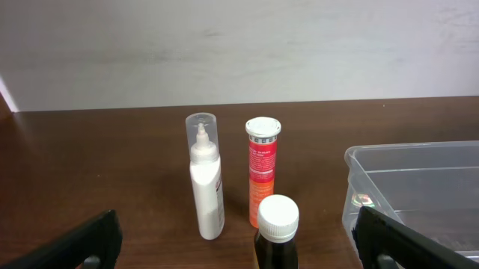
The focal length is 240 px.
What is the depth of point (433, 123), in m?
0.511
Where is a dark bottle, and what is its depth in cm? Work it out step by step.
Position in the image: (278, 212)
Endpoints: (257, 231), (295, 232)
Size in the image = sqrt((295 - 257)^2 + (232 - 231)^2) = 38 px
Physical size ≈ 2.8 cm
Depth = focal length * physical size / size in the image = 240 * 2.8 / 38 = 17.7 cm
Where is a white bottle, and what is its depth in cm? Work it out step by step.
Position in the image: (205, 164)
Endpoints: (191, 182), (220, 180)
Size in the image = sqrt((220 - 191)^2 + (182 - 180)^2) = 29 px
Physical size ≈ 2.9 cm
Depth = focal length * physical size / size in the image = 240 * 2.9 / 29 = 24.0 cm
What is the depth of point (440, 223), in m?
0.293
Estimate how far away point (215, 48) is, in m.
0.560
